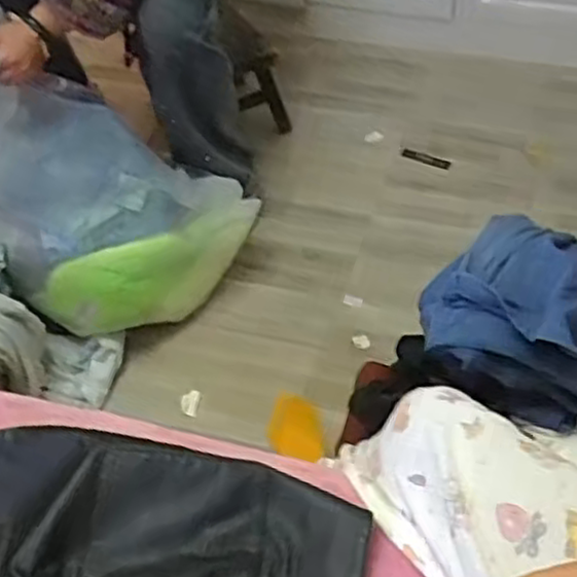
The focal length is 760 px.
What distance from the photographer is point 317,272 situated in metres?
1.476

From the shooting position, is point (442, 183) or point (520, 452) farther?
point (442, 183)

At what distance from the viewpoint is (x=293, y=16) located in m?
2.013

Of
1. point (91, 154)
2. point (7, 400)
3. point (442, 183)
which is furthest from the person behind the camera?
point (442, 183)

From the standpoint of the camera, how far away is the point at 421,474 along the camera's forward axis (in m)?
0.644

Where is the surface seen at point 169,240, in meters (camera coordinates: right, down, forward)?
(-0.201, -0.081, 1.309)

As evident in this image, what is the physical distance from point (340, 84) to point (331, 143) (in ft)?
0.776

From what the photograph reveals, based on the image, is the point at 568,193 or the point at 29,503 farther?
the point at 568,193

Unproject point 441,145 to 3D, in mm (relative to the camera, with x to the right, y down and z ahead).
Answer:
(348, -323, 1705)

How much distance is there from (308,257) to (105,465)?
88.0cm

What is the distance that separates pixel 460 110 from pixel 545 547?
1.362 metres

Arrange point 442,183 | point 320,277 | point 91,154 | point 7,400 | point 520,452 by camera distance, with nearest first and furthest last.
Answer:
point 520,452 → point 7,400 → point 91,154 → point 320,277 → point 442,183

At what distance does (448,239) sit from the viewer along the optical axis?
149.9 centimetres

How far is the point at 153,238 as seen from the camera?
4.260 feet

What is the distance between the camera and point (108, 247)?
127.9cm

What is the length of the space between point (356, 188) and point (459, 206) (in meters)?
0.226

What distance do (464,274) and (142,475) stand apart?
428mm

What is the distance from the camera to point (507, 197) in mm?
1581

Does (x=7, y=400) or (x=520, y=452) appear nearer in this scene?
(x=520, y=452)

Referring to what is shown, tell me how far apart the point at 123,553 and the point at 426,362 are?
0.448 m

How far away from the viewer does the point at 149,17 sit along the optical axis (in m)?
1.242

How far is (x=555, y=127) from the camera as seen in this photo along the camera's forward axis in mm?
1671

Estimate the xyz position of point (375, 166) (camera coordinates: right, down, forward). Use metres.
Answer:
(0.193, -0.268, 1.664)
